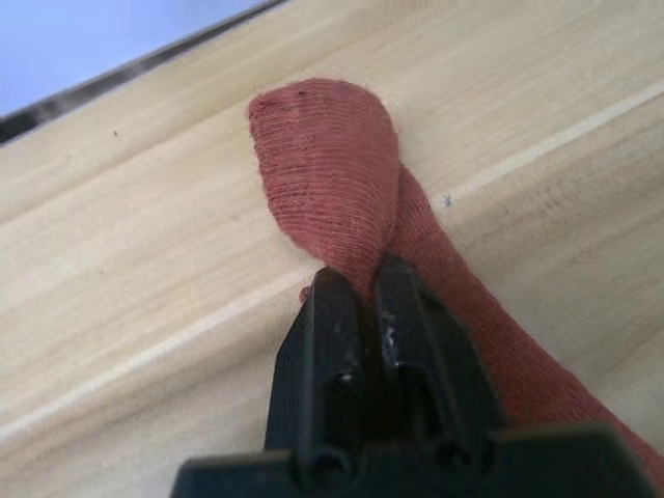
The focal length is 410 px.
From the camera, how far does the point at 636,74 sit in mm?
137

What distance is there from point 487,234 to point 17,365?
0.154 m

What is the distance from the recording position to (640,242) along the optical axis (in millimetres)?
114

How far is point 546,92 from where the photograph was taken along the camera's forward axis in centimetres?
13.9

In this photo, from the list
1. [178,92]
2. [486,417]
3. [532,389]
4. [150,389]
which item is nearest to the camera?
[486,417]

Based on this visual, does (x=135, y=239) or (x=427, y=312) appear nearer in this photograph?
(x=427, y=312)

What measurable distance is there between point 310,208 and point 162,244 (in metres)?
0.072

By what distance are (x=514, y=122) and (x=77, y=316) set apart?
0.525ft

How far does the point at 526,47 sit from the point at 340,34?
73mm

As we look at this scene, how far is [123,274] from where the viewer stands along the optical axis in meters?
0.138

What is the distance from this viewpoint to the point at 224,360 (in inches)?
4.76

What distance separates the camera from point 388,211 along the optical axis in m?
0.097

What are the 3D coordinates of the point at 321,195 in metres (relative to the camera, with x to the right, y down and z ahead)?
(-0.003, -0.012, 0.094)

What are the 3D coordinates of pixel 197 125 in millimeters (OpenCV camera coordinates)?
(-55, -48, 161)

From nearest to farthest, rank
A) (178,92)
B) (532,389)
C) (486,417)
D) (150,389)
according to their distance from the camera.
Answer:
(486,417) → (532,389) → (150,389) → (178,92)

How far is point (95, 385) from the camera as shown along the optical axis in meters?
0.123

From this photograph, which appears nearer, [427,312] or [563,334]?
[427,312]

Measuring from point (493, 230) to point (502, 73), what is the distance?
63mm

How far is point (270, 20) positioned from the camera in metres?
0.176

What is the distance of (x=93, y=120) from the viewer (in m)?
0.168

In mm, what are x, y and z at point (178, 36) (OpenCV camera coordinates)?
(-66, -89, 172)

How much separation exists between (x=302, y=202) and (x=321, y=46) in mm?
102

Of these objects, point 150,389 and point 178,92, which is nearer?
point 150,389
